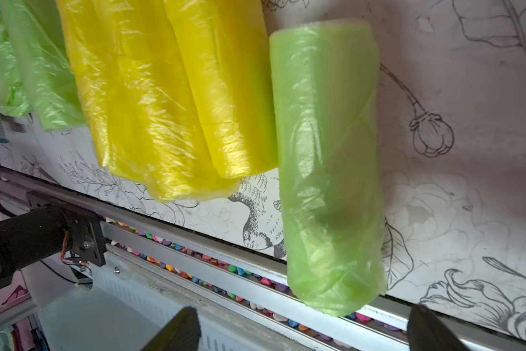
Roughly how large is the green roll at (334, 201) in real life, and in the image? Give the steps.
Actual span ~ 12.6 cm
Edge pixels: (322, 23), (342, 314)
Span in the image = sqrt((342 - 322)**2 + (314 - 23)**2) = 292 px
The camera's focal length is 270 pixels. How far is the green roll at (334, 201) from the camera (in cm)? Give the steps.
Depth = focal length * actual span / span in the image = 270 * 12.6 / 292 = 11.7 cm
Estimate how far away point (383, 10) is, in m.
0.133
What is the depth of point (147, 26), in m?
0.156
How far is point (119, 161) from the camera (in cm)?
19.9
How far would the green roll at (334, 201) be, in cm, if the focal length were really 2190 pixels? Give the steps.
Depth = focal length * actual span / span in the image = 2190 * 12.6 / 292 = 94.5 cm
